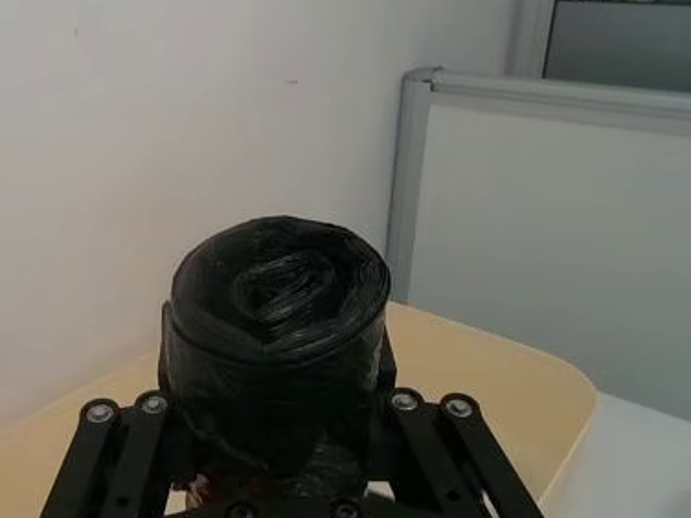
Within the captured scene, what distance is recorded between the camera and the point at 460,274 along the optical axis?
2.532ft

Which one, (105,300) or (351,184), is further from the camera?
(351,184)

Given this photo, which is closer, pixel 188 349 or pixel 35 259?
pixel 188 349

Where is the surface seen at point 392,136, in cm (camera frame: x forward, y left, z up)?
(76.4, -4.6, 12.6)

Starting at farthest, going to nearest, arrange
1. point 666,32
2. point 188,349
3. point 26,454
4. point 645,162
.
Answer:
1. point 666,32
2. point 645,162
3. point 26,454
4. point 188,349

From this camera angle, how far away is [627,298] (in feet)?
2.30

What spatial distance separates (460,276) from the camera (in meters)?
0.77

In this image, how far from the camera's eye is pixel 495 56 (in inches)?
35.87

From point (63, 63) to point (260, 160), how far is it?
206 mm

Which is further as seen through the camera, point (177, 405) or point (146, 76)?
point (146, 76)

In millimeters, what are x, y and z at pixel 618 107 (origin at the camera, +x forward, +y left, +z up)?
(645, -227, 127)

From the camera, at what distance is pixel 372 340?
5.95 inches

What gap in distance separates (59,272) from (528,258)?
0.46 metres

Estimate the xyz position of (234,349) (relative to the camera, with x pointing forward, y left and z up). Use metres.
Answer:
(0.143, 0.022, -0.018)

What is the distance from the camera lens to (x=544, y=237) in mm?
719

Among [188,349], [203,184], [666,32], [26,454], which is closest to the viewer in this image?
[188,349]

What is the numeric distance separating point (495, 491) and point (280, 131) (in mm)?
490

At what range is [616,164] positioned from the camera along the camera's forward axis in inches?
26.32

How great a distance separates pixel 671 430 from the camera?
686 millimetres

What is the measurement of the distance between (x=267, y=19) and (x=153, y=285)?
21.7 centimetres

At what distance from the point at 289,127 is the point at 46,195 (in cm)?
23.6

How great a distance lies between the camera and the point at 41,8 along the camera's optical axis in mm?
383

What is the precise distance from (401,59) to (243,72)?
235 millimetres
